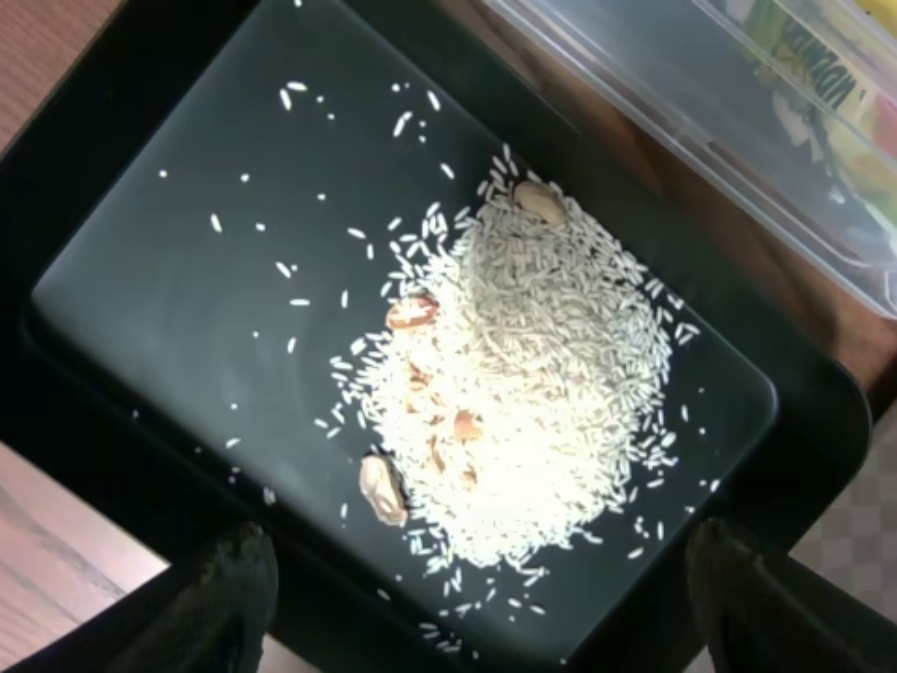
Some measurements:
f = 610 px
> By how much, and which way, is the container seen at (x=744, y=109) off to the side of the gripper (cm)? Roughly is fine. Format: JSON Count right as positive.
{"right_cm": 9}
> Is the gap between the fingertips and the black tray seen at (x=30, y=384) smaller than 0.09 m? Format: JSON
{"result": false}
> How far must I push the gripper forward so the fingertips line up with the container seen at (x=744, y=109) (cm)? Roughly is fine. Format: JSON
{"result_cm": 15}
